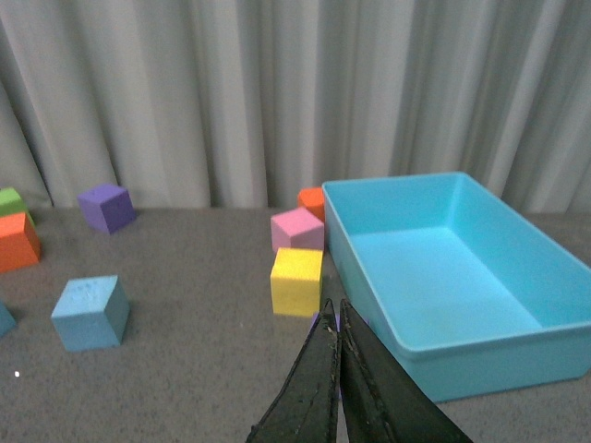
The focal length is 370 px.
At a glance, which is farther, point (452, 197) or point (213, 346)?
point (452, 197)

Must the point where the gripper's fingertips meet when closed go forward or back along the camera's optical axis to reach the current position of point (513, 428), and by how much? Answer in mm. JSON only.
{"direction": "forward", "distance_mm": 241}

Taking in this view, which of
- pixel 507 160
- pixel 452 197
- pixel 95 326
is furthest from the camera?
pixel 507 160

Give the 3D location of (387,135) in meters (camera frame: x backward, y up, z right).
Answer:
(-0.638, 0.158, 0.159)

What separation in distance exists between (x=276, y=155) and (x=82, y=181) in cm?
36.3

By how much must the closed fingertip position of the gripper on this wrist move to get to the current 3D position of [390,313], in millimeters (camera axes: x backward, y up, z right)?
(-367, -89, 112)

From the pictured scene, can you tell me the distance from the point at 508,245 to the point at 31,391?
0.592 metres

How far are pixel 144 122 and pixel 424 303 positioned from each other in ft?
1.722

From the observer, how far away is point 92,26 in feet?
1.849

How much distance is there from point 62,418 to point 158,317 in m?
0.143

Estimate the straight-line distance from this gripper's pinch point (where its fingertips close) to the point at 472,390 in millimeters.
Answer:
336

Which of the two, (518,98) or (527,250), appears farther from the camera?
(518,98)

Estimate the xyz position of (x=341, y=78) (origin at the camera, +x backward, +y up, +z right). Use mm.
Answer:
(-634, 255, 78)

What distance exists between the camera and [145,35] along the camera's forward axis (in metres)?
0.538

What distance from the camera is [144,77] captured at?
22.49 inches

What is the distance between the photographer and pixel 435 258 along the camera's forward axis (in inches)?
22.18

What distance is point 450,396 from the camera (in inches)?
14.04

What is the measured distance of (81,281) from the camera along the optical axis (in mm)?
436

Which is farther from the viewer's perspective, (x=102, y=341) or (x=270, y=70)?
(x=270, y=70)

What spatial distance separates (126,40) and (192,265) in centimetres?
35.5

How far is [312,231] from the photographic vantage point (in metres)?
0.532

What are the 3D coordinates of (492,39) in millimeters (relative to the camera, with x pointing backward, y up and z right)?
(-566, 291, 306)

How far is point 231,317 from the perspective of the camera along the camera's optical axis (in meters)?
0.467

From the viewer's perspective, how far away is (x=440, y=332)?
0.440 metres

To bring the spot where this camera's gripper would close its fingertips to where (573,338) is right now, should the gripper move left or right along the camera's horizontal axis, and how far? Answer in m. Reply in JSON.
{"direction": "right", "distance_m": 0.242}

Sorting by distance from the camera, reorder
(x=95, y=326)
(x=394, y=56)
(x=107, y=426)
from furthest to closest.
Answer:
(x=394, y=56) → (x=95, y=326) → (x=107, y=426)

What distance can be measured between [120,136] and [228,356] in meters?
0.457
